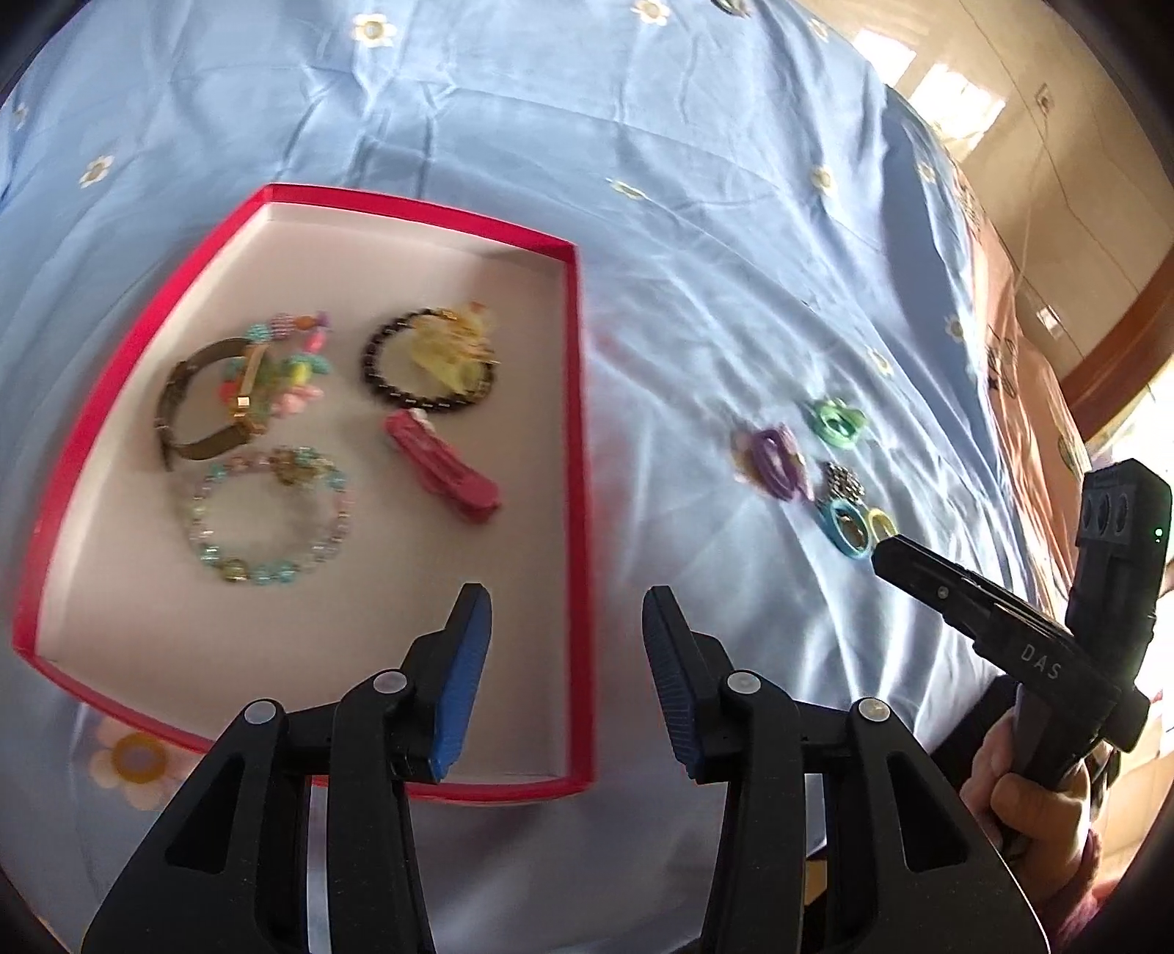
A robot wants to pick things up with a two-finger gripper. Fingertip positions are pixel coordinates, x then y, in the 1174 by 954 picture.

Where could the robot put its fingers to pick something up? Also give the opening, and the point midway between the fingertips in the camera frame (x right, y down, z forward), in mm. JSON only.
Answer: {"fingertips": [[387, 356], [511, 363]], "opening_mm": 58, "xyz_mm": [-52, -55, 194]}

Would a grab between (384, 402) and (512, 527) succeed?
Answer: Yes

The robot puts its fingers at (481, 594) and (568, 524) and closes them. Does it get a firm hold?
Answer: No

